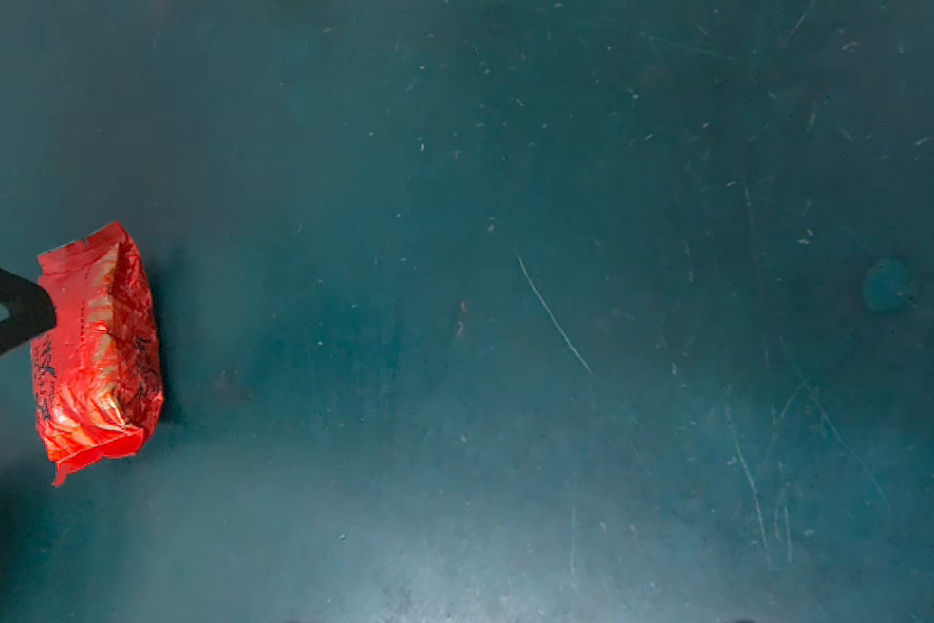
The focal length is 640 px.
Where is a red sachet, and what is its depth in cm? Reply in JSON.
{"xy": [98, 384], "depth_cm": 26.6}
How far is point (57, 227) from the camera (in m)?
0.332
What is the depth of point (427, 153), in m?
0.259
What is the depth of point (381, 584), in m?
0.237
